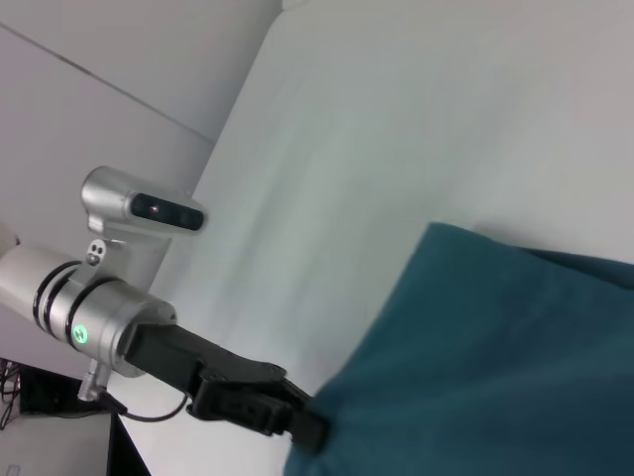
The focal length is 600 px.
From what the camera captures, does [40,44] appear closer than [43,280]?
No

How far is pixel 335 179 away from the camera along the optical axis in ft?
1.887

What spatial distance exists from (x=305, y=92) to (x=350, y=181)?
0.209 metres

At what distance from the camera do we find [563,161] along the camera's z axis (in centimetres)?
36.1

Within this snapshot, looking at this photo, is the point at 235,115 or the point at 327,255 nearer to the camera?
the point at 327,255

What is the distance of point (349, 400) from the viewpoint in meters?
0.401

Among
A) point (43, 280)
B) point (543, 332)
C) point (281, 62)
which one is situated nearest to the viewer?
point (543, 332)

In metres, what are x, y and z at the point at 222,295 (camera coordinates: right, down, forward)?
(-0.113, 0.061, 0.677)

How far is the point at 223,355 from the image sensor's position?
1.350ft

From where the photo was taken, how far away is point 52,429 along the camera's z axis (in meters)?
1.772

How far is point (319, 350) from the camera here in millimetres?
482

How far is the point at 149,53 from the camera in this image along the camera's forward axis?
891 millimetres

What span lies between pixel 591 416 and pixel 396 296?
162 millimetres

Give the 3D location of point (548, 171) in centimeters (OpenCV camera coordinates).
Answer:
(13.7, -4.2, 36.7)

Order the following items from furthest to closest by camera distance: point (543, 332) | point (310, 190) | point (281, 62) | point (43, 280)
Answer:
1. point (281, 62)
2. point (310, 190)
3. point (43, 280)
4. point (543, 332)

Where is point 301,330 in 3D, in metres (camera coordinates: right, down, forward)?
(-0.018, 0.077, 0.515)

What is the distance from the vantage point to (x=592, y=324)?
302mm

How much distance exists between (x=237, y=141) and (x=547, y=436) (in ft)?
2.092

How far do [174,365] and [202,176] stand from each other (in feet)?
1.802

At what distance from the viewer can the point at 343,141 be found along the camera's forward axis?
592mm

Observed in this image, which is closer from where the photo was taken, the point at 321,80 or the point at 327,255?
the point at 327,255

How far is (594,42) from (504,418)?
237 millimetres

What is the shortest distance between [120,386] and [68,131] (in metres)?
0.365
